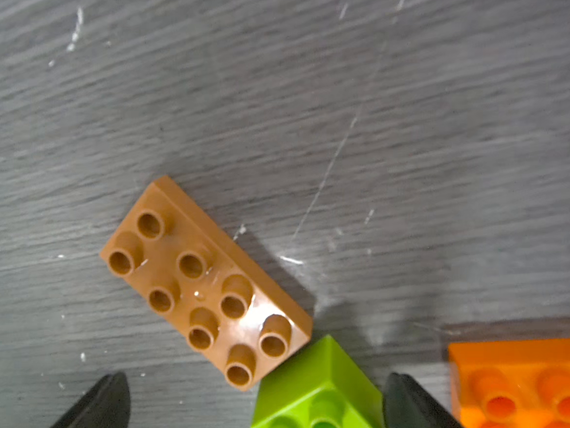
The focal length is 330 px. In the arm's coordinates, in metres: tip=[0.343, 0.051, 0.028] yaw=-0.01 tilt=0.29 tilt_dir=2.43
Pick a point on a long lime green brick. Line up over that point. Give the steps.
Long lime green brick: pixel (317, 425)
Where the gripper would land: (274, 371)
Gap right in the image ≈ 0.014 m
Gap up in the image ≈ -0.007 m
Image right, in the arm's axes = (cos(yaw), sin(yaw)) = (cos(-0.01), sin(-0.01)) = (1.000, -0.010)
Image up, in the arm's axes = (-sin(yaw), cos(yaw)) = (0.010, 1.000)
Move = gap right × image right + gap up × image up = 0.014 × (1.000, -0.010) + (-0.007) × (0.010, 1.000) = (0.014, -0.007) m
New position = tip + move = (0.343, 0.051) + (0.014, -0.007) = (0.357, 0.044) m
Distance to move = √(0.014² + (-0.007)²) = 0.016 m
Already lined up (within 0.02 m)? 0.016 < 0.02, so yes
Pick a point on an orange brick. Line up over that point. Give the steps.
Orange brick: pixel (170, 252)
Where the gripper would land: (274, 371)
Gap right in the image ≈ -0.032 m
Gap up in the image ≈ 0.034 m
Image right, in the arm's axes = (cos(yaw), sin(yaw)) = (cos(-0.01), sin(-0.01)) = (1.000, -0.010)
Image up, in the arm's axes = (-sin(yaw), cos(yaw)) = (0.010, 1.000)
Move = gap right × image right + gap up × image up = -0.032 × (1.000, -0.010) + 0.034 × (0.010, 1.000) = (-0.032, 0.034) m
New position = tip + move = (0.343, 0.051) + (-0.032, 0.034) = (0.311, 0.085) m
Distance to move = √((-0.032)² + 0.034²) = 0.047 m
Already lined up (within 0.02 m)? 0.047 ≥ 0.02, so no
